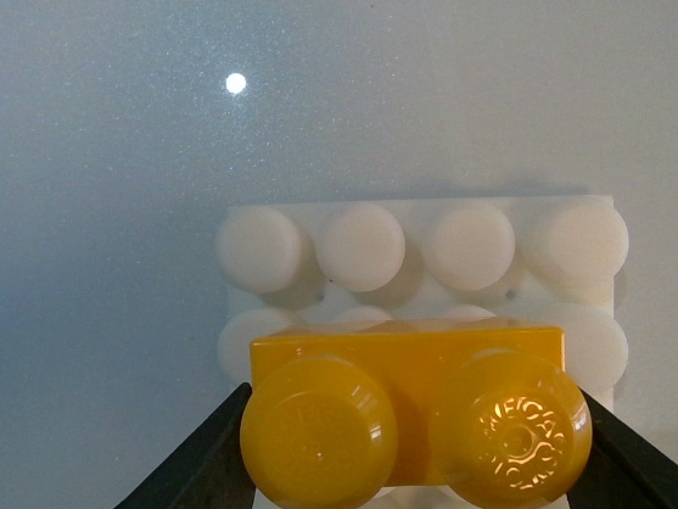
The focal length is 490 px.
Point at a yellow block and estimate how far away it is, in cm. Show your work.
Pixel: (470, 407)
Opposite edges: (243, 421), (587, 412)
Size in the image = √((587 - 243)² + (421 - 412)²) = 344 px
True size ≈ 5.6 cm
Distance = focal length · true size / size in the image = 490 · 5.6 / 344 = 8.0 cm
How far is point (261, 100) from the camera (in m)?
0.167
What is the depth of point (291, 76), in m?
0.166
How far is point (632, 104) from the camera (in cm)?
15.3
